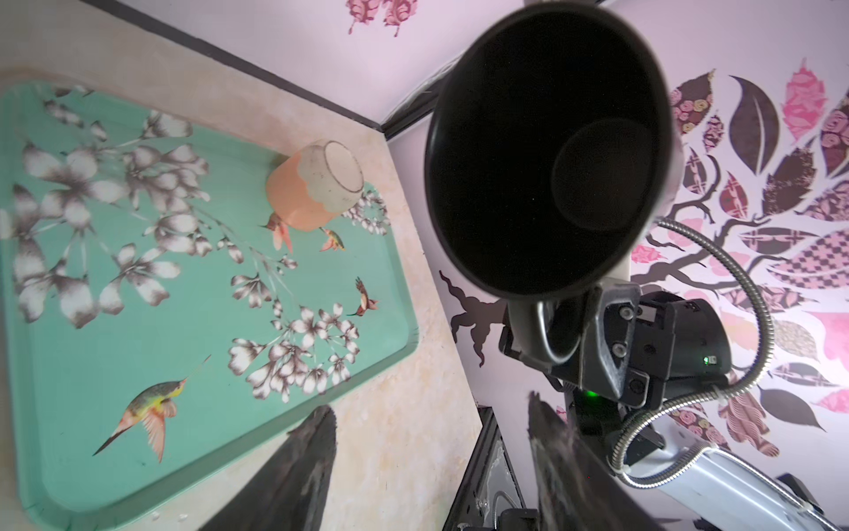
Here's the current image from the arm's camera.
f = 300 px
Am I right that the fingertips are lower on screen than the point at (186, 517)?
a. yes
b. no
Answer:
b.
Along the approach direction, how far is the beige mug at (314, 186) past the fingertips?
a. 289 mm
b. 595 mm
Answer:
a.
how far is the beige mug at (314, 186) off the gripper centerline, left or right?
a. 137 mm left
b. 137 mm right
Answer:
a.
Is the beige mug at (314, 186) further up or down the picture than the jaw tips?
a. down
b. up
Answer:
b.
